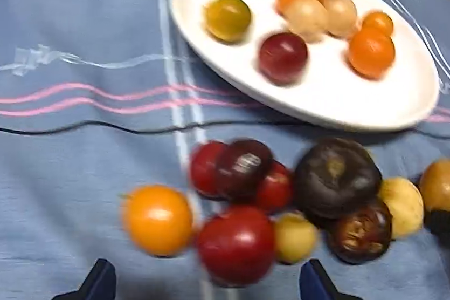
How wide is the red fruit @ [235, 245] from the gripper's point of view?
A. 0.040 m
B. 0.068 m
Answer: A. 0.040 m
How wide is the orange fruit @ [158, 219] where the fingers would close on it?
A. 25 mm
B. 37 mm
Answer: B. 37 mm
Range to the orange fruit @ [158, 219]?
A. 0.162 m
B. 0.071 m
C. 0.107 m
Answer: A. 0.162 m
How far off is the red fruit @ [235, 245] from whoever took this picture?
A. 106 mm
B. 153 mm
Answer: B. 153 mm
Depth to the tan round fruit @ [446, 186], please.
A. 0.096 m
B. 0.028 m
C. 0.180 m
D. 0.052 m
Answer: C. 0.180 m
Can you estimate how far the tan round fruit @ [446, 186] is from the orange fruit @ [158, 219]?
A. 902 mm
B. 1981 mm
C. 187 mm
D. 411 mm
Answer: C. 187 mm
